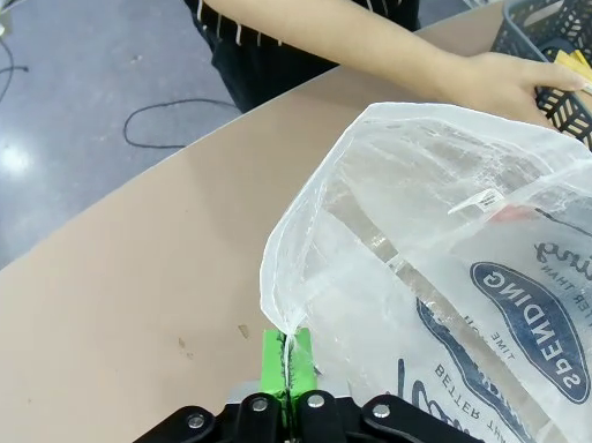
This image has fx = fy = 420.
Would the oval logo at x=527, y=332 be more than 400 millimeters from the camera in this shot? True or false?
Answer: false
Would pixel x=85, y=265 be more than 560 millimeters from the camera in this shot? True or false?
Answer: false
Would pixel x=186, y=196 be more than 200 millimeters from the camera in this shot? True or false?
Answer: true
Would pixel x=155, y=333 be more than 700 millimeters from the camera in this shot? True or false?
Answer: false
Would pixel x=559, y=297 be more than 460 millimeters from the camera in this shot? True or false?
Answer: false
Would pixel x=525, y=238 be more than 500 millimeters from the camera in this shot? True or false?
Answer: false
